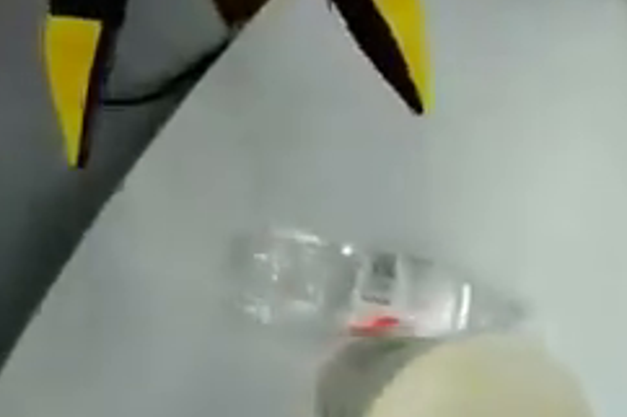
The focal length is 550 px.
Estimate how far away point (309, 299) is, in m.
0.320
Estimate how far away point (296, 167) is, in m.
0.353
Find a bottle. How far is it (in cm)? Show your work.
Location: (299, 278)
Edge pixels: (236, 269), (520, 316)
Apparent size = √((520 − 236)² + (316 − 269)²) = 288 px
Real size ≈ 17.9 cm
Depth = focal length × real size / apparent size = 550 × 17.9 / 288 = 34.2 cm
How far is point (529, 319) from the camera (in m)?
0.334
